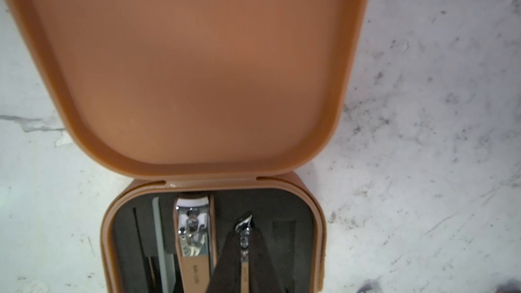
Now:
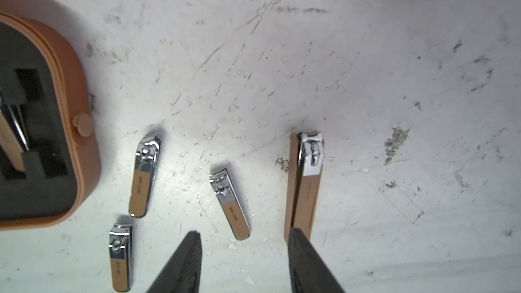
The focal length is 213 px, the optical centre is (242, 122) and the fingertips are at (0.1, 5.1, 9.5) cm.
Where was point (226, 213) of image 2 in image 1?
out of view
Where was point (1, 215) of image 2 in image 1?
out of view
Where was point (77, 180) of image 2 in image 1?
out of view
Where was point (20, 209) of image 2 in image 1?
out of view
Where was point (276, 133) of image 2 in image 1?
[482, 290]
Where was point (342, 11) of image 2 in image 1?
out of view
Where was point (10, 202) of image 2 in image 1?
out of view
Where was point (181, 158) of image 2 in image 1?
out of view
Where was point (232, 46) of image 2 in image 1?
[462, 216]
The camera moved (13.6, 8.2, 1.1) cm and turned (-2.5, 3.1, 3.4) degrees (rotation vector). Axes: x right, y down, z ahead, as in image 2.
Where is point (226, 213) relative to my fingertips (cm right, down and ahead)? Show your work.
Match in image 1: out of view, so can't triangulate
Depth ~ 14.4 cm
Right of the camera ~ -1.1 cm
Down from the camera ~ 5.8 cm
Offset = (right, down, depth) - fingertips = (-1.1, 5.8, 14.4) - (0.1, 5.1, 9.5) = (-1.2, 0.7, 4.9) cm
If I closed now, would that point be between the fingertips? no
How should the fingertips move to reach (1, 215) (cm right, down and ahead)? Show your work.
Match in image 1: out of view, so can't triangulate
Depth ~ 12.4 cm
Right of the camera ~ -14.1 cm
Down from the camera ~ 5.1 cm
Offset = (right, down, depth) - fingertips = (-14.1, 5.1, 12.4) - (0.1, 5.1, 9.5) = (-14.2, 0.0, 2.9) cm
If I closed now, would that point be between the fingertips? no
